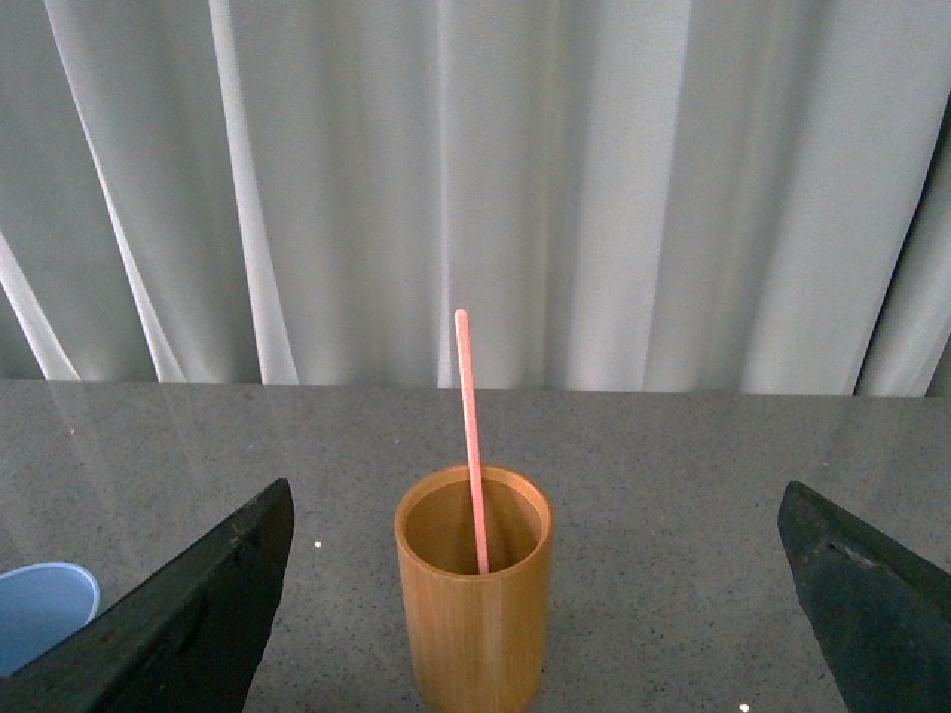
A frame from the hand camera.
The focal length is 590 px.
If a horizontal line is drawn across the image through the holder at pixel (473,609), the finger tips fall above it.
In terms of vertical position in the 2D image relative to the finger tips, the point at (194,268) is further up.
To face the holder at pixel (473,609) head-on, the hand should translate 0.4 inches left and 6.9 inches down.
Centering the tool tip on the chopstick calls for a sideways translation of 0.4 inches left.
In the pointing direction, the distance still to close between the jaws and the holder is 4.3 inches.
